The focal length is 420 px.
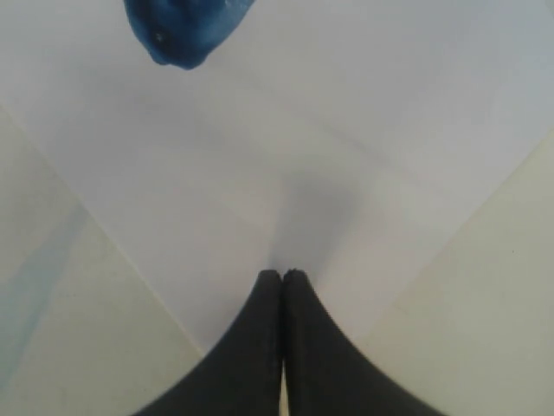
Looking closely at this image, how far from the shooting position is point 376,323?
14.2cm

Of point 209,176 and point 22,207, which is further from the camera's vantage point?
point 209,176

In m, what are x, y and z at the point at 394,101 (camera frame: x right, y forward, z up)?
(0.044, 0.159, 0.032)

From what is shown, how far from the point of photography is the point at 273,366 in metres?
0.073

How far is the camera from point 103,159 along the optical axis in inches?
4.68

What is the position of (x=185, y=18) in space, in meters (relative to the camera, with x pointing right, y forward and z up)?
(-0.027, 0.128, 0.051)

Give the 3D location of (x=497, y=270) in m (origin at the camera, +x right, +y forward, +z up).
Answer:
(0.084, 0.163, -0.031)

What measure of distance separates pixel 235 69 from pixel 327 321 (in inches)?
3.36

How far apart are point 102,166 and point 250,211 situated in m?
0.045

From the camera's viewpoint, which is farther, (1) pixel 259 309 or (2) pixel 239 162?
(2) pixel 239 162

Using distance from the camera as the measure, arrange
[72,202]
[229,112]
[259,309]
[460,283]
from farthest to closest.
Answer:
[460,283] > [229,112] > [72,202] > [259,309]

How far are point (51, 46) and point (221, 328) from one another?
3.62 inches

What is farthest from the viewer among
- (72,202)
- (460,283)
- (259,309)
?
(460,283)

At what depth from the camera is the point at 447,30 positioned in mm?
173

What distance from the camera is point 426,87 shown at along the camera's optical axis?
165 millimetres

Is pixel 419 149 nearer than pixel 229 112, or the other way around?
pixel 229 112

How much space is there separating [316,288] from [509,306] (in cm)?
8.0

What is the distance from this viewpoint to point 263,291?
0.101 metres

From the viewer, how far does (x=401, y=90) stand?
0.527 feet

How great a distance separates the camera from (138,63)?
0.414ft

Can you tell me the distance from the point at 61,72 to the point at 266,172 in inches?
2.53

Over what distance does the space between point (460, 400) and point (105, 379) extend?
0.384ft

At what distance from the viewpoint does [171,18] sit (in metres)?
0.127
